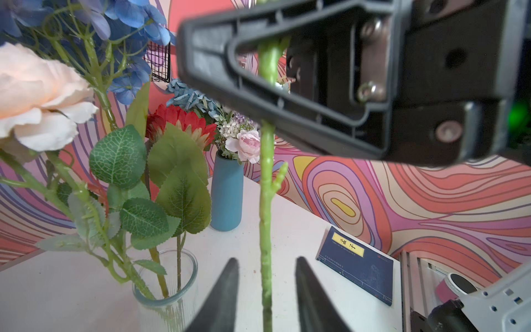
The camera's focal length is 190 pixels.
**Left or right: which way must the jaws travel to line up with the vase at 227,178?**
Left

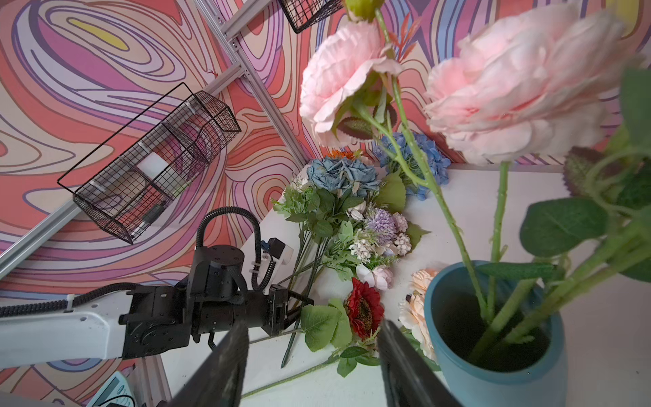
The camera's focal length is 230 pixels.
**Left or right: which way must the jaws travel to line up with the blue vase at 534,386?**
Right

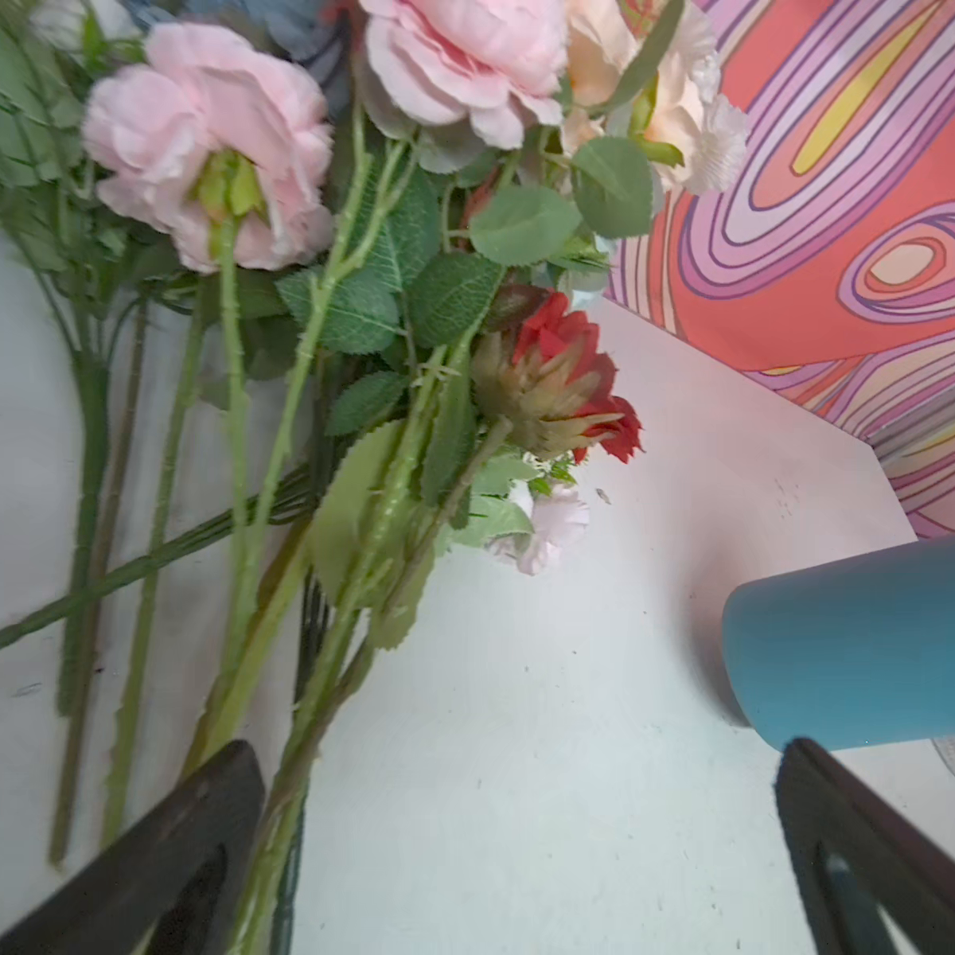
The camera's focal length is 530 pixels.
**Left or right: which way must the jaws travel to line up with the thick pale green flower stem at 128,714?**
Left

